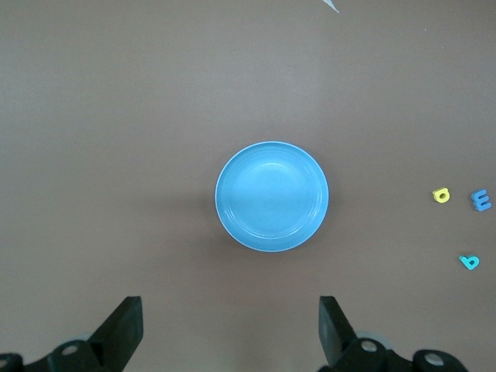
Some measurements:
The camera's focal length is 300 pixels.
How far am I from the blue plate at (271, 197), measured at the fingertips?

The blue plate at (271, 197) is located 15.0 inches from the end effector's fingertips.

